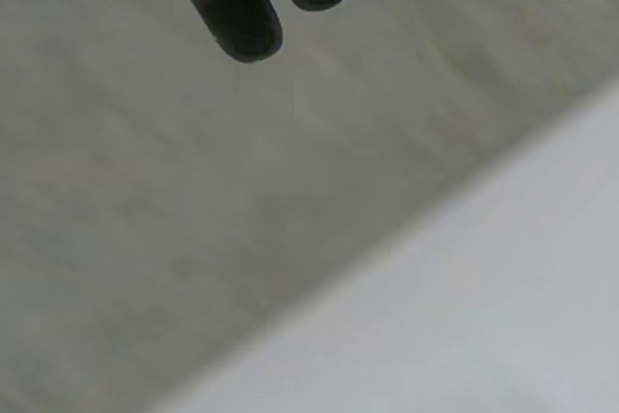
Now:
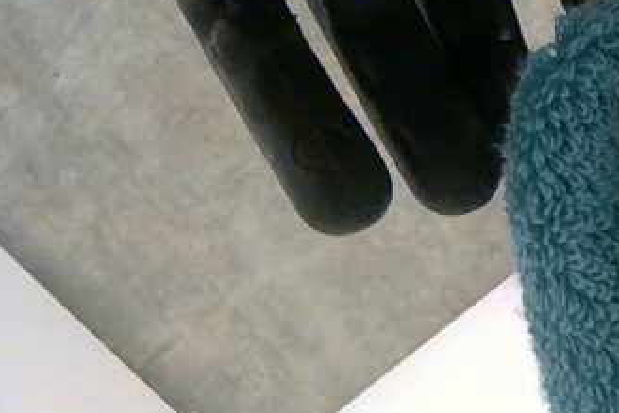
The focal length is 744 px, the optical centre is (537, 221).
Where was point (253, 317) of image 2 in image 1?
out of view
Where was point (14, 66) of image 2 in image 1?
out of view
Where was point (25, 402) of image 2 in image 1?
out of view
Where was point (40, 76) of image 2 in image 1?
out of view
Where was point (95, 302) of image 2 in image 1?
out of view
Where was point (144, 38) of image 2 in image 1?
out of view
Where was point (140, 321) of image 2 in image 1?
out of view
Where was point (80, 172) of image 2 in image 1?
out of view
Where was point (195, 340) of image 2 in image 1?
out of view
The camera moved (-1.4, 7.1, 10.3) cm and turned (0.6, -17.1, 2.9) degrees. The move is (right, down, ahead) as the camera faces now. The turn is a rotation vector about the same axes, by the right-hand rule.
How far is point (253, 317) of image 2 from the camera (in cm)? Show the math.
Same point in image 1: out of view, so can't triangulate
Depth by eye: about 61.9 cm
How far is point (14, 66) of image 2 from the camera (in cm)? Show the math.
Same point in image 1: out of view, so can't triangulate
Depth by eye: about 54.4 cm
